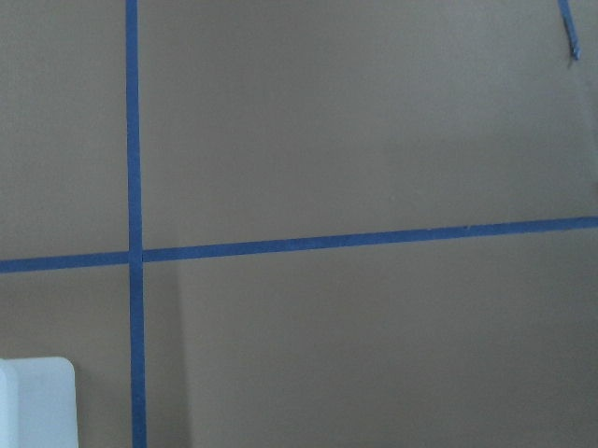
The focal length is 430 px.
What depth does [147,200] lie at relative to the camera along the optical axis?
345mm

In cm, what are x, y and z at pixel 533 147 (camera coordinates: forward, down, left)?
(37.9, -6.9, -20.5)

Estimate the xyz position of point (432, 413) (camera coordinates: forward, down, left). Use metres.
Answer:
(0.329, 0.141, -0.100)

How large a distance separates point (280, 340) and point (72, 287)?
16.2 cm

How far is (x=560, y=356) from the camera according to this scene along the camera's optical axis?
34.4cm

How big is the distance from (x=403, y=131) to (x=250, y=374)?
23.5 centimetres

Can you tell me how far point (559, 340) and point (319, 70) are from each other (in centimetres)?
29.8

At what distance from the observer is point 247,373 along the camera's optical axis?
32.5cm

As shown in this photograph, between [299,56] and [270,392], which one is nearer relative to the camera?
[270,392]

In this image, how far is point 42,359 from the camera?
31.6cm

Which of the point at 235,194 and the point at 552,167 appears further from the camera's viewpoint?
the point at 552,167

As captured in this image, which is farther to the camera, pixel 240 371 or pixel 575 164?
pixel 575 164

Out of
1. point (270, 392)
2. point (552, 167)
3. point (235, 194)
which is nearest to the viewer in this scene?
point (270, 392)

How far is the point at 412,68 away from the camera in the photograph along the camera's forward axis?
1.266ft

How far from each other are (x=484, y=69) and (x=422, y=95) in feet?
0.213

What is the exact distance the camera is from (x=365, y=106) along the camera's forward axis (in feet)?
1.231

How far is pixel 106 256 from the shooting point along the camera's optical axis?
334 millimetres

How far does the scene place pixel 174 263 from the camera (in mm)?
337

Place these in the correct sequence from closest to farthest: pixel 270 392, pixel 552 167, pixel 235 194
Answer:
pixel 270 392, pixel 235 194, pixel 552 167

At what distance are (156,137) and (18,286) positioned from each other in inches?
6.05

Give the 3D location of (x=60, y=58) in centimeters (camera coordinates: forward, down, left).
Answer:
(36.3, -14.1, 20.0)

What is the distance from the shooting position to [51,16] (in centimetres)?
37.0

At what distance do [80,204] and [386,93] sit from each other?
269 millimetres
